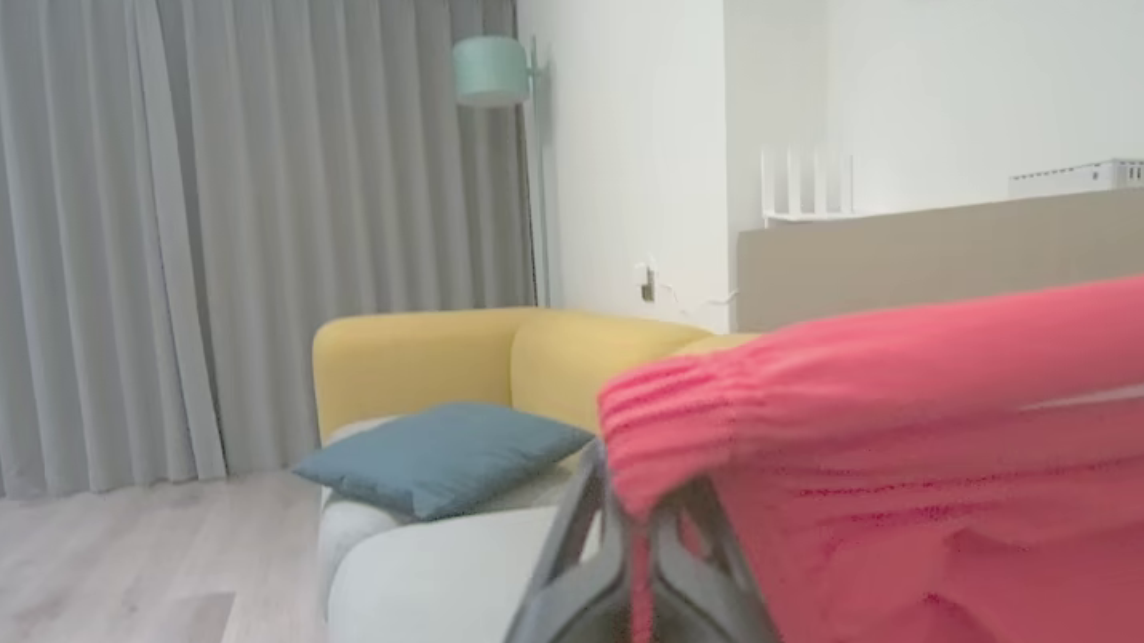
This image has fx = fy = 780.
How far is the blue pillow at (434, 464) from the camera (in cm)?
162.6
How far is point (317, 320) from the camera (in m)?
3.401
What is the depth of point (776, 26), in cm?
181.0
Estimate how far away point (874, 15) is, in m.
1.698
